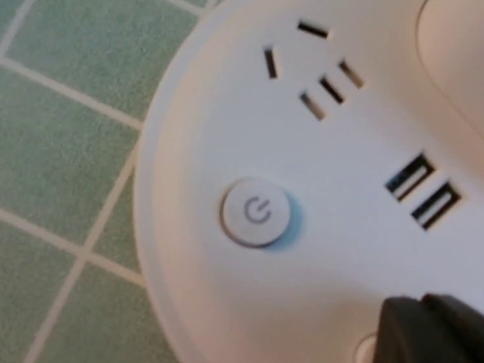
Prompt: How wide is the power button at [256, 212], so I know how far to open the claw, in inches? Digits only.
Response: 0.6

